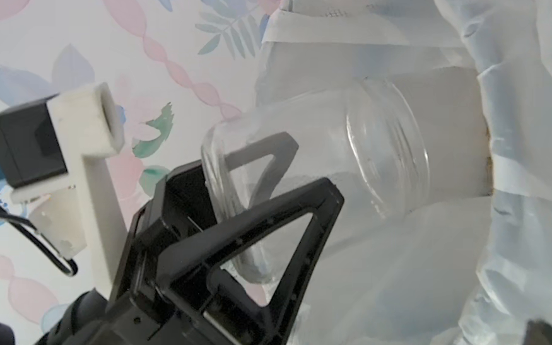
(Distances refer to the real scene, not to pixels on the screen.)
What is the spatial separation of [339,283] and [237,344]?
0.377 feet

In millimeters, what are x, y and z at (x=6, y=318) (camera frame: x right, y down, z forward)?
(-346, 170, 638)

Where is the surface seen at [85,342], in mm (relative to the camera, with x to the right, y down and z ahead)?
(-37, 30, 95)

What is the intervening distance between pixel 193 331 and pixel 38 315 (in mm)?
557

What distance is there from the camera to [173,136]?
0.69 meters

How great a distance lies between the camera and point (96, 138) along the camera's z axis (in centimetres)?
19.7

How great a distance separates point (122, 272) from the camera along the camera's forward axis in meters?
0.20

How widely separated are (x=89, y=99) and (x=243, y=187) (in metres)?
0.08

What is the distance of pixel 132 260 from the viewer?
0.21 m

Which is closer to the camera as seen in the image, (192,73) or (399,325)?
(399,325)

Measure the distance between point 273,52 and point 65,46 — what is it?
41.3 cm

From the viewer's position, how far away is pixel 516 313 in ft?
0.49

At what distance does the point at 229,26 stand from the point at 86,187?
0.55m

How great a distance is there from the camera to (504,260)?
0.487ft

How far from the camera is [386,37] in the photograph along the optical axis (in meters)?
0.29

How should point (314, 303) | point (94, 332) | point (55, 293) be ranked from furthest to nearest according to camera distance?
point (55, 293) > point (314, 303) > point (94, 332)

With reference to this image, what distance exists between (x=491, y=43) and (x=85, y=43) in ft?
1.93

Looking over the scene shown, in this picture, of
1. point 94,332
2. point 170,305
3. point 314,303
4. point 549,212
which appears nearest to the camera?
point 94,332

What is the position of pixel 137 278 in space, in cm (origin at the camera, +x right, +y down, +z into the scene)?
(-5.7, 3.9, 19.6)

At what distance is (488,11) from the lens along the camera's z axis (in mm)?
151

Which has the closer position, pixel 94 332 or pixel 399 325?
pixel 94 332

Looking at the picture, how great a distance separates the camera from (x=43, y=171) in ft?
0.65

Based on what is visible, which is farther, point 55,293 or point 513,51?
point 55,293
